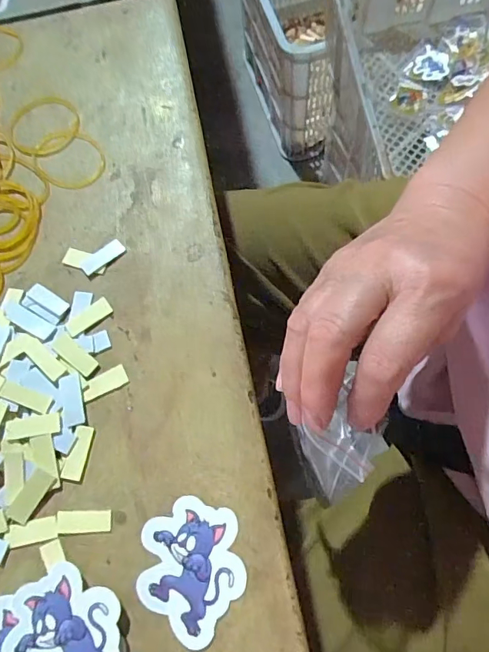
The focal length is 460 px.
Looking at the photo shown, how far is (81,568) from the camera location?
230mm

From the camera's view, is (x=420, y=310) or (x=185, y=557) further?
(x=185, y=557)

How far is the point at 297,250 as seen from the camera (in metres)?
0.414

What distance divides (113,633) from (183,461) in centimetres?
8.2

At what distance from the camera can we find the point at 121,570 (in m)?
0.231

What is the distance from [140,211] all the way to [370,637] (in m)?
0.324

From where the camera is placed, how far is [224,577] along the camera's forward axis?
0.741ft

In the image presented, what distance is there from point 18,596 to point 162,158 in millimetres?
263

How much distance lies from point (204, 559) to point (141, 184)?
0.741 feet

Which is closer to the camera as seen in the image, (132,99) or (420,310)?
(420,310)

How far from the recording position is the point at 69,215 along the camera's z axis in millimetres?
297

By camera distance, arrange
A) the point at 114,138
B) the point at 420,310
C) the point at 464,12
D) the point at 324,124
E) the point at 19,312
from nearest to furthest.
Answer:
the point at 420,310 < the point at 19,312 < the point at 114,138 < the point at 464,12 < the point at 324,124

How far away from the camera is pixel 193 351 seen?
263 mm

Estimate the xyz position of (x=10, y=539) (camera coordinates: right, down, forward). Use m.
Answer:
(-0.121, 0.110, 0.237)

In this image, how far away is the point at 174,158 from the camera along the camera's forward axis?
12.02 inches

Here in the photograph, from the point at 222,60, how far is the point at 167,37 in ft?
3.212

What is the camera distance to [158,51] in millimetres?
327

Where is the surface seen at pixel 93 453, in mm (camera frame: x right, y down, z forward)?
(-82, 69, 249)

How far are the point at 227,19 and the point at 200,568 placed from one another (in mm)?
1278

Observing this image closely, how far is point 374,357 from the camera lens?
19.8 cm

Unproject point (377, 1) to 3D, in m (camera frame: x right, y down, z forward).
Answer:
(0.226, -0.551, 0.779)

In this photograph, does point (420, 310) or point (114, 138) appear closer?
point (420, 310)

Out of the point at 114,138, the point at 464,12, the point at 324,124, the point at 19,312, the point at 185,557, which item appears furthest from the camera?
the point at 324,124
